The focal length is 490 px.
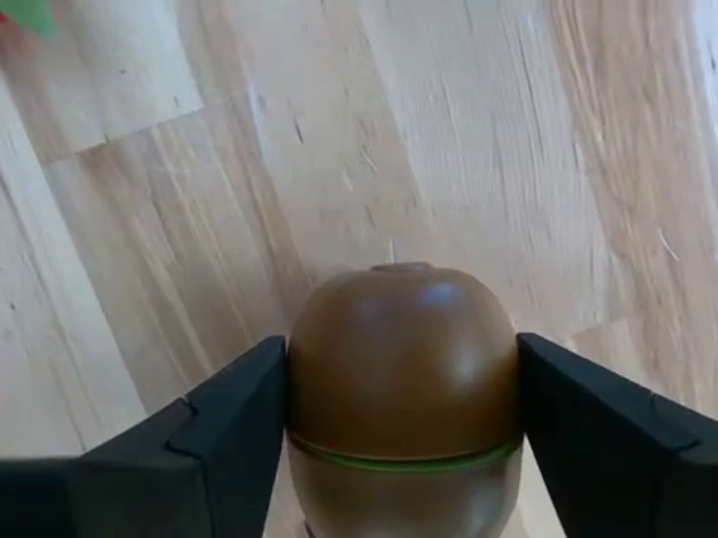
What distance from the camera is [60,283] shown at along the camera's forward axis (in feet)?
0.417

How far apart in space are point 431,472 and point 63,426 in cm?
10.5

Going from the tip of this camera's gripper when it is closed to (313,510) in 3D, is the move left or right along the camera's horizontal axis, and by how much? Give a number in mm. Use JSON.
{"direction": "left", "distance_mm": 20}

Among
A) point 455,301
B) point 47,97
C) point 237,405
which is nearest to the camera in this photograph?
point 237,405

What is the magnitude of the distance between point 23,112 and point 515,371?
132 millimetres

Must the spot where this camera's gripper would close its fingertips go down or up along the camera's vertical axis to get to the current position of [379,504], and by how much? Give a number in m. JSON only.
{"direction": "down", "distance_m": 0.023}

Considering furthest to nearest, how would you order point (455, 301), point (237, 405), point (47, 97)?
point (47, 97), point (455, 301), point (237, 405)

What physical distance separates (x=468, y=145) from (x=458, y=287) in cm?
4.7

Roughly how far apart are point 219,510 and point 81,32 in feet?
0.383

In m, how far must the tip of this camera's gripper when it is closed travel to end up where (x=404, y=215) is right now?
0.037

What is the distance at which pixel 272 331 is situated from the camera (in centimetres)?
13.1

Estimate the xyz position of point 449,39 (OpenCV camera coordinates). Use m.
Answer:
(0.023, -0.058, 0.122)

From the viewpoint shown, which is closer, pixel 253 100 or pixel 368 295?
pixel 368 295

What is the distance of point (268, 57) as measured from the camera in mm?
121

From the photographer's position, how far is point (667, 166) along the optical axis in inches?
4.99

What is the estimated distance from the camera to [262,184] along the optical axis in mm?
125

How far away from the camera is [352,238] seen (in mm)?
128

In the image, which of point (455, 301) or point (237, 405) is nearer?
point (237, 405)

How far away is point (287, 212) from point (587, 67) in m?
0.085

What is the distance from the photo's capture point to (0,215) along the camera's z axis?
12.4 centimetres

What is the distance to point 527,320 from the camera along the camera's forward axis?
0.132 m

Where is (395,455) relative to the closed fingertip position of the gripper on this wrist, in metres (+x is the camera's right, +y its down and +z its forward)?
(-0.005, 0.014, -0.023)

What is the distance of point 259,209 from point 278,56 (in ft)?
0.127

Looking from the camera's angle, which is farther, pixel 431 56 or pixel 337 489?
pixel 431 56

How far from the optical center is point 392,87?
0.123m

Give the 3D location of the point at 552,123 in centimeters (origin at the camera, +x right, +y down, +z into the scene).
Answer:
(5.0, -3.8, 12.5)

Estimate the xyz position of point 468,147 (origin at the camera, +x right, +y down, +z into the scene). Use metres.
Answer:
(0.028, -0.031, 0.125)
